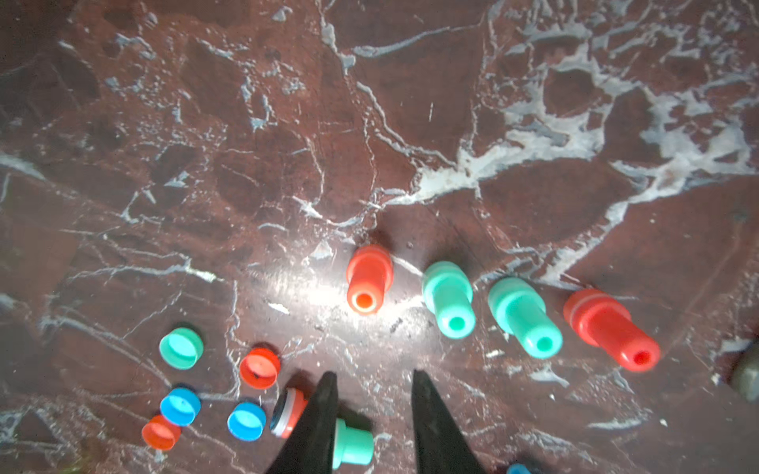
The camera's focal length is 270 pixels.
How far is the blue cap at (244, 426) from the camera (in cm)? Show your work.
Physical span ≈ 2.9 cm
Edges: (238, 438), (255, 405)
Span in the image = √((255 - 238)² + (438 - 405)²) = 37 px
Depth = focal length · physical span / span in the image = 270 · 2.9 / 37 = 21.2 cm
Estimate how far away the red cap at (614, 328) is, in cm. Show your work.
Physical span ≈ 2.4 cm
Edges: (601, 347), (627, 310)
Span in the image = √((627 - 601)² + (347 - 310)²) = 45 px
Depth = focal length · physical span / span in the image = 270 · 2.4 / 45 = 14.4 cm
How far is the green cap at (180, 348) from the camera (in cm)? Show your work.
Physical span ≈ 3.0 cm
Edges: (166, 363), (196, 333)
Span in the image = √((196 - 166)² + (363 - 333)²) = 42 px
Depth = focal length · physical span / span in the image = 270 · 3.0 / 42 = 19.3 cm
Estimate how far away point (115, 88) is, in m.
0.146
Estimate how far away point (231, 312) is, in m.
0.181
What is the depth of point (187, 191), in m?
0.159
